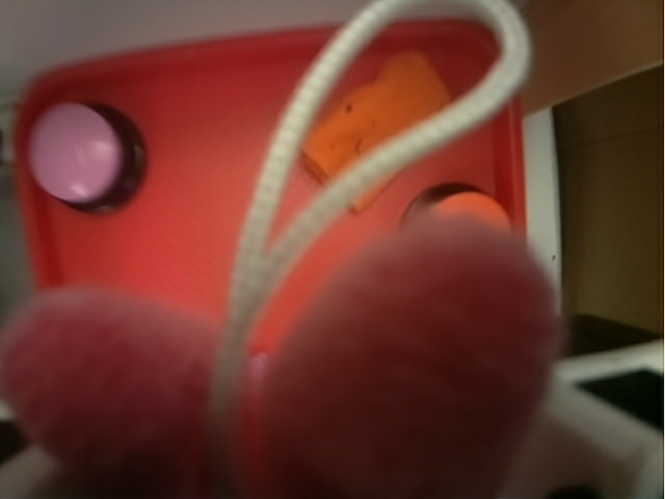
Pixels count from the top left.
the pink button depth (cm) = 22.6
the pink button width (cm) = 6.6
